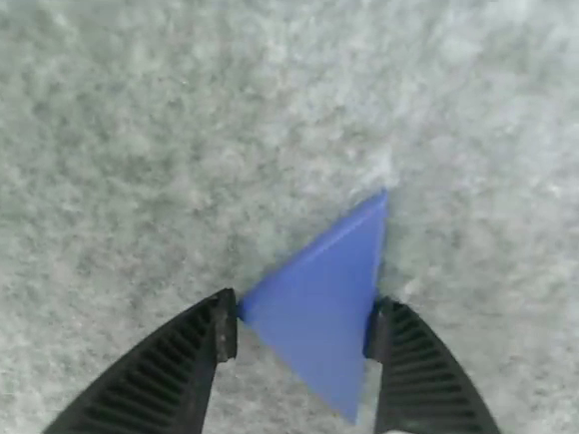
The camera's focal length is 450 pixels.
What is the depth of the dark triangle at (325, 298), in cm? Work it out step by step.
Real size ≈ 3.1 cm
Edge pixels: (254, 288), (373, 306)
Apparent size = √((373 - 254)² + (306 - 288)²) = 120 px
Depth = focal length × real size / apparent size = 450 × 3.1 / 120 = 11.6 cm
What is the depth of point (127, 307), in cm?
13.0
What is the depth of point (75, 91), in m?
0.106
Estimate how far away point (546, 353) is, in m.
0.124
